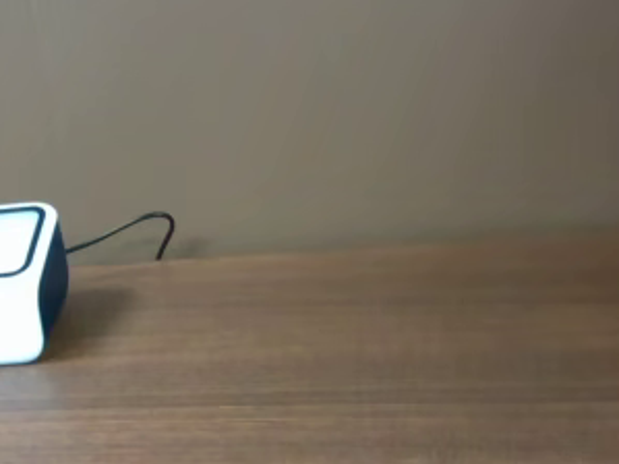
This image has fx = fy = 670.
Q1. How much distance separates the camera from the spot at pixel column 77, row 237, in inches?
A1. 25.2 inches.

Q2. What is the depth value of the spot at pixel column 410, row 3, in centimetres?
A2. 57.7 centimetres.

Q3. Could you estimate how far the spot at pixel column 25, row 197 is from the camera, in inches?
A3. 24.5 inches.

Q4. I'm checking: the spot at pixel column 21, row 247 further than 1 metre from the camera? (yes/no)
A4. No.

